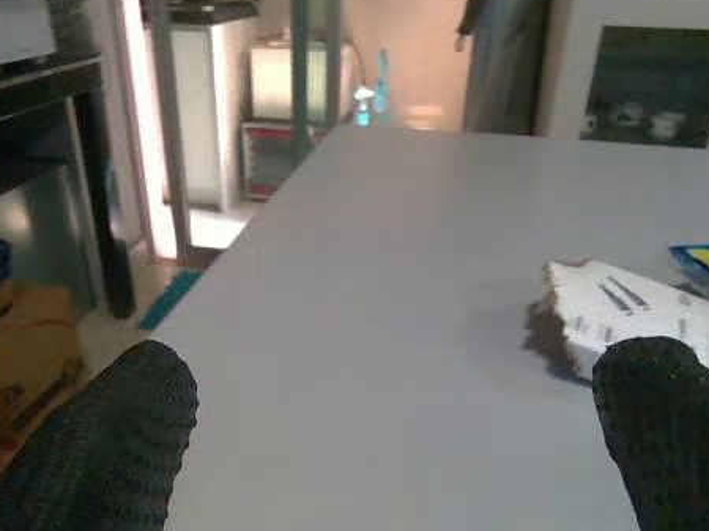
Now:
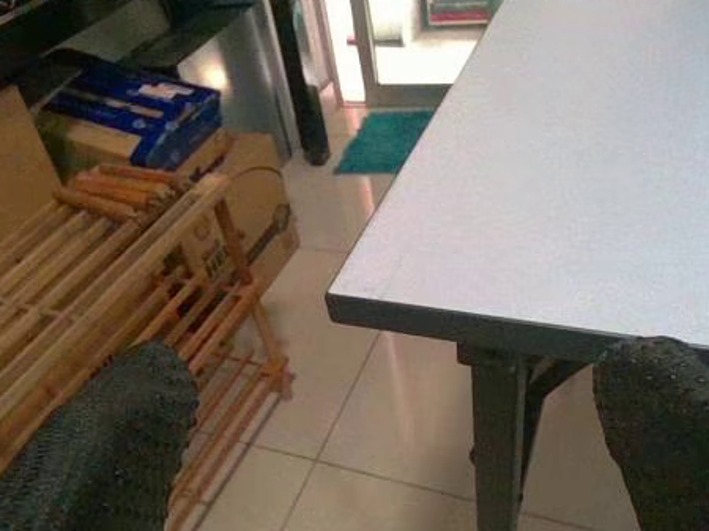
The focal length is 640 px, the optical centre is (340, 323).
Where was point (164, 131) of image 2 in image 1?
out of view
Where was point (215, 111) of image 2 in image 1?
[3, 261]
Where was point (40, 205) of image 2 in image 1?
out of view
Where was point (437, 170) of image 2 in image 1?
hidden
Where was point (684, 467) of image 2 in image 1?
on the gripper
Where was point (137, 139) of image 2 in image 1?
out of view
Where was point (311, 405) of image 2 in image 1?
out of view
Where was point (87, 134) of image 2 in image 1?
out of view
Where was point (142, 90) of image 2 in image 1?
out of view
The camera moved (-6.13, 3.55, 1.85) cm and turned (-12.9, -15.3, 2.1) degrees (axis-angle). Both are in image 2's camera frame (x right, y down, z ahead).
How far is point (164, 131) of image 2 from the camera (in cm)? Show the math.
Match in image 1: out of view, so can't triangulate
Estimated depth ≈ 105.6 cm
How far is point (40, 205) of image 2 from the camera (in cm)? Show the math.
Match in image 1: out of view, so can't triangulate
Estimated depth ≈ 96.4 cm
